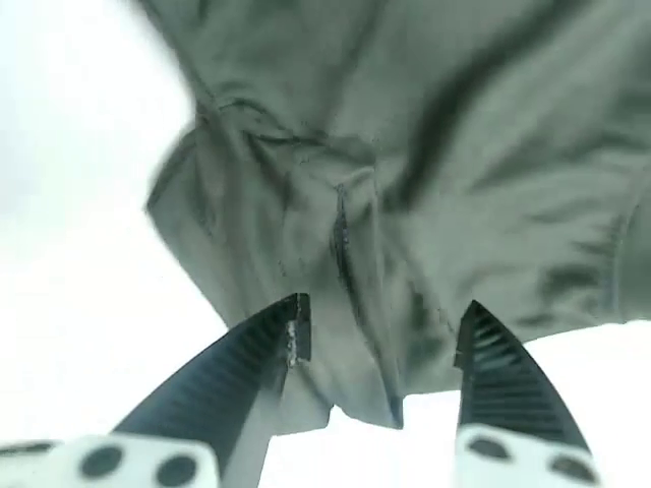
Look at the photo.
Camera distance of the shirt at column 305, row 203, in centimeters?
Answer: 15.8
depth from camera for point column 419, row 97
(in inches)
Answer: 5.9
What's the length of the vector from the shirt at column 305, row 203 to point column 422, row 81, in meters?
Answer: 0.055
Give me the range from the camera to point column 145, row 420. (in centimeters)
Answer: 8.4
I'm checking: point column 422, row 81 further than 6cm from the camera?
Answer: yes
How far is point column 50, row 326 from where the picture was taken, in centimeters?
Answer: 17.7
